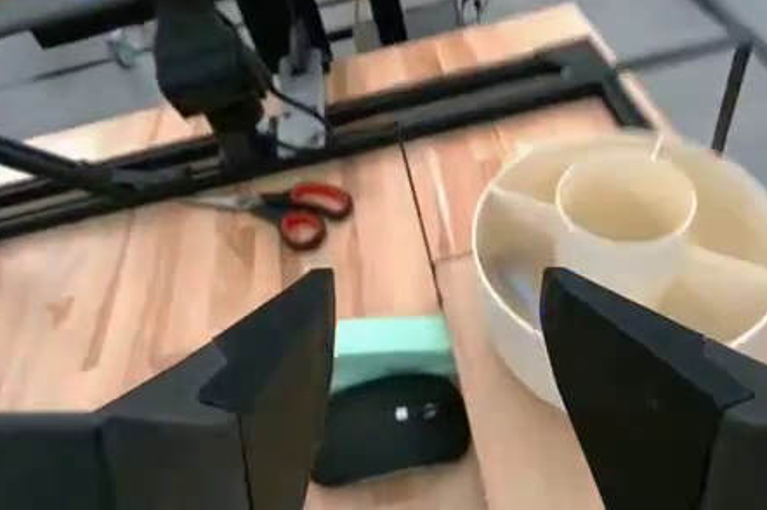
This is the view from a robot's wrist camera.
Query: Is it the mint-green block seen at 387,346 or the white round divided container seen at 724,295 that's closer to the gripper fingers?
Result: the white round divided container
